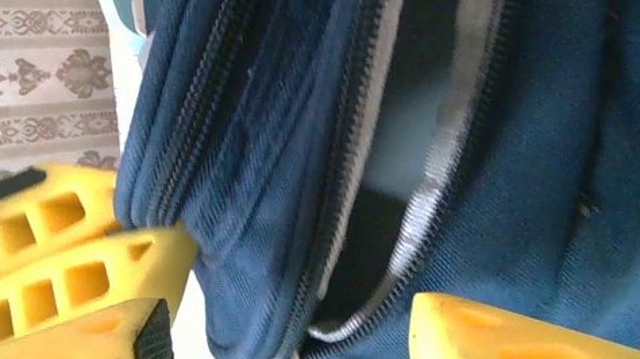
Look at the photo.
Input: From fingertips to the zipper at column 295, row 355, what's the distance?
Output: 0.034 m
